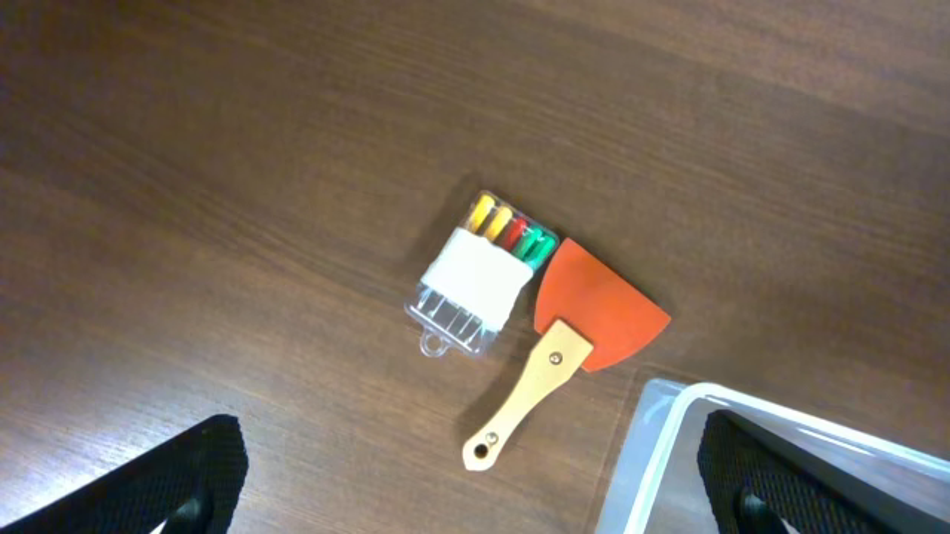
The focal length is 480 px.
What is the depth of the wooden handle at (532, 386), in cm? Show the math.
Real span ≈ 12.9 cm
Opposite edges: (466, 468), (576, 333)
Span in the image = √((576 - 466)² + (468 - 333)²) = 174 px
Depth = focal length × real span / span in the image = 480 × 12.9 / 174 = 35.6 cm
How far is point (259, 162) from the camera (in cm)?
39.9
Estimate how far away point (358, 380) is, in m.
0.380
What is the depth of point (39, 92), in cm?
41.5
